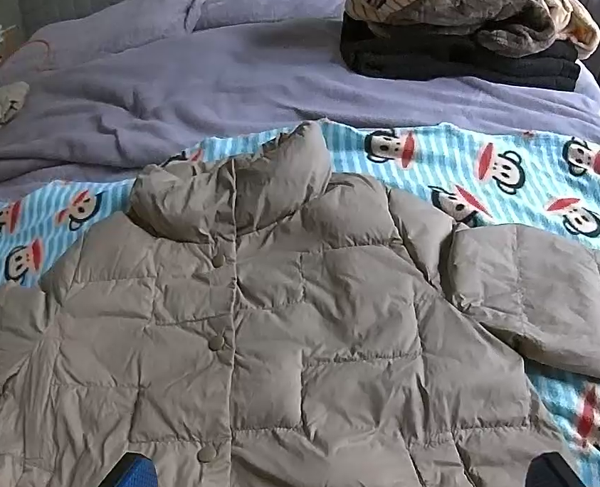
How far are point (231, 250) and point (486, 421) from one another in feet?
0.934

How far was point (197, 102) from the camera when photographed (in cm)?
71.3

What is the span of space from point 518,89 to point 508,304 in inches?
19.82

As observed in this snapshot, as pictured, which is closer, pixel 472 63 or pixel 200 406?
pixel 200 406

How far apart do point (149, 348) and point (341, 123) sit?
419 millimetres

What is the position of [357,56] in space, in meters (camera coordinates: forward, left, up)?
(0.722, -0.093, 0.335)

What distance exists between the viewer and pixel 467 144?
0.565 m

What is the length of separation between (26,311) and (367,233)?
1.234ft

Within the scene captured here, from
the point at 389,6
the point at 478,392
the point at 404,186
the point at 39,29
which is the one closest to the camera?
the point at 478,392

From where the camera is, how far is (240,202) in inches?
18.40

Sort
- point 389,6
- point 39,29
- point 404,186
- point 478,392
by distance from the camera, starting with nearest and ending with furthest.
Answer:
point 478,392, point 404,186, point 389,6, point 39,29

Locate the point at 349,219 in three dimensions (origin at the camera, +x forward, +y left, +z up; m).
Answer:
(0.445, -0.050, 0.025)

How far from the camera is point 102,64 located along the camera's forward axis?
93.2 cm

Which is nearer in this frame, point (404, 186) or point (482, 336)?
point (482, 336)

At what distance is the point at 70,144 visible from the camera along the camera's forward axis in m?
0.679

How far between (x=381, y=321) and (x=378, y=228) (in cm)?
10.8

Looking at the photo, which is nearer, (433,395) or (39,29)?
(433,395)

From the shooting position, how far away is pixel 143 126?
685 millimetres

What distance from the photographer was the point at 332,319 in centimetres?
37.7

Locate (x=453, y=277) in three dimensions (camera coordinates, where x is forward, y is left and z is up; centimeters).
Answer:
(39.2, -14.2, -2.9)

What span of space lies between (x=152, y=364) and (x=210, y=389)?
61 mm

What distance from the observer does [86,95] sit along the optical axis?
2.734 ft

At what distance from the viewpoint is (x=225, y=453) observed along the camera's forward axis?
0.300 m
